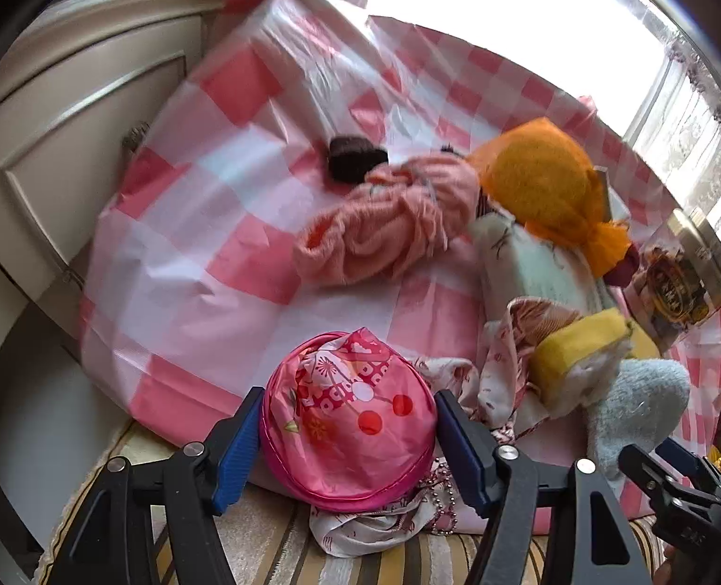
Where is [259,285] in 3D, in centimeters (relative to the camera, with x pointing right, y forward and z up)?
(-5.4, 14.8, 0.4)

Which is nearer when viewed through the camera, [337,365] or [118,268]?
[337,365]

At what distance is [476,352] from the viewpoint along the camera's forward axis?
15.2 cm

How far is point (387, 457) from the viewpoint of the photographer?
8.1 cm

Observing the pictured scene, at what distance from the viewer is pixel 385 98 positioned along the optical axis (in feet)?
0.889

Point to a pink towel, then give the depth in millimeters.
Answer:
(384, 227), 144 millimeters

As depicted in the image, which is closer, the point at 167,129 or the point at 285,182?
the point at 167,129

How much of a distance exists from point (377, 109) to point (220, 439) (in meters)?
0.311

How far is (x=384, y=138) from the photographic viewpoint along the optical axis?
0.271m

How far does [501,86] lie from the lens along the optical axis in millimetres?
346

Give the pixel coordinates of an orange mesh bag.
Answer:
(539, 180)

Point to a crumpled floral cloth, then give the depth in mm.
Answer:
(454, 378), 128 mm

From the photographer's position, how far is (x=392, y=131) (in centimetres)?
28.2

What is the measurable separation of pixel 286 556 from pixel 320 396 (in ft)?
0.215

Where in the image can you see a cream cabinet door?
[72,147]

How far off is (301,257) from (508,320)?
0.334 feet

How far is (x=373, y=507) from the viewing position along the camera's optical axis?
7.6cm

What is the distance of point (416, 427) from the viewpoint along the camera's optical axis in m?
0.087

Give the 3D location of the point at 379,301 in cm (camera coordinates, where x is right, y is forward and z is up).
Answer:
(1.0, 15.8, -0.5)

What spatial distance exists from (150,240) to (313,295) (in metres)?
0.095

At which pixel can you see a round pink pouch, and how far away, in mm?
(351, 425), 82 mm

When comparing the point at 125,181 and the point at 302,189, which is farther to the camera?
the point at 302,189
